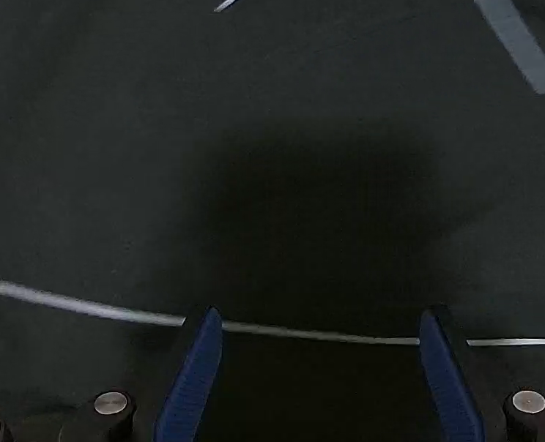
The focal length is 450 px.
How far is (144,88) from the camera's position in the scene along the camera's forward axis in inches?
6.21

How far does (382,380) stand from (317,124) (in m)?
0.091

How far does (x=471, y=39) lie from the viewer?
0.536 ft

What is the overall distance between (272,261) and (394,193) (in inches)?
1.88

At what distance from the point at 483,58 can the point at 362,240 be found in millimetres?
92

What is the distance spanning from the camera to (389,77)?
160 mm

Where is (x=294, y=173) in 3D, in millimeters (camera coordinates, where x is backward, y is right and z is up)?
(-153, 8, 16)

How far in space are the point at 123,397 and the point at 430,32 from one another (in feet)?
0.547

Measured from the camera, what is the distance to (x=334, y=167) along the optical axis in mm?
153

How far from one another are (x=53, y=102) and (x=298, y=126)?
0.096 meters

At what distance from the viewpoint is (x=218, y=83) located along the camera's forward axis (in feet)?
0.520

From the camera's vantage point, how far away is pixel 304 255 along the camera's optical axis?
0.485ft

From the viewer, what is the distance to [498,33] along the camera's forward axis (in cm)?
16.4

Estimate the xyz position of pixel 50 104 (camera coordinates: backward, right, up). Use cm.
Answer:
(-15.6, -8.7, 4.3)

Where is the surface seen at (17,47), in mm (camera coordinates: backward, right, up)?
(-160, -111, 71)

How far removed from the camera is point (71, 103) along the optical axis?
15.6 centimetres

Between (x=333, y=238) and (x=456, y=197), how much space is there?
0.047 meters

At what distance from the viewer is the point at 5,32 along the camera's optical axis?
0.162 meters
